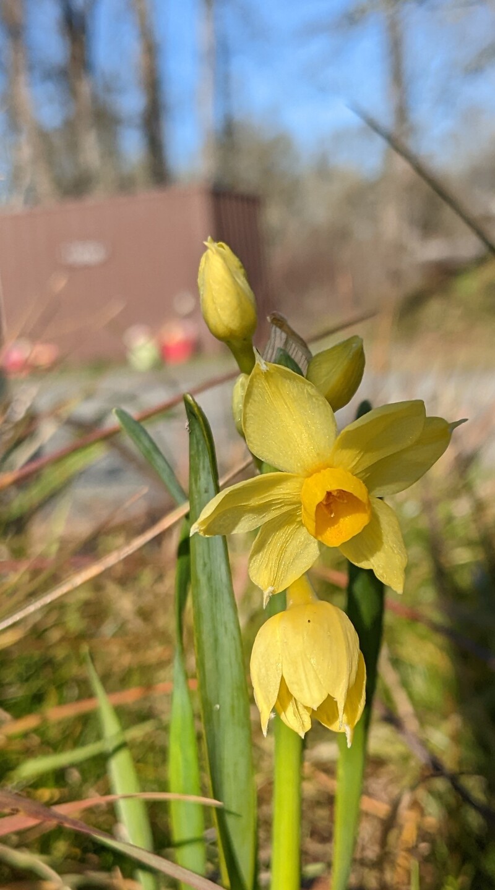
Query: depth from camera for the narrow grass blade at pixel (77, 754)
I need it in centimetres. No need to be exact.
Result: 24 cm.
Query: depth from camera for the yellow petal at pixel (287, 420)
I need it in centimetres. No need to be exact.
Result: 15 cm.
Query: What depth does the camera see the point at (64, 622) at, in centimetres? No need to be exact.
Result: 36 cm.
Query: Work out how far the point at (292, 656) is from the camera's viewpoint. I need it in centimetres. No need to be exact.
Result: 15 cm.
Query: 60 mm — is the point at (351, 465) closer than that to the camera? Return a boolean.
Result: False
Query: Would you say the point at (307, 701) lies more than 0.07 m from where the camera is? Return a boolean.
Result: True
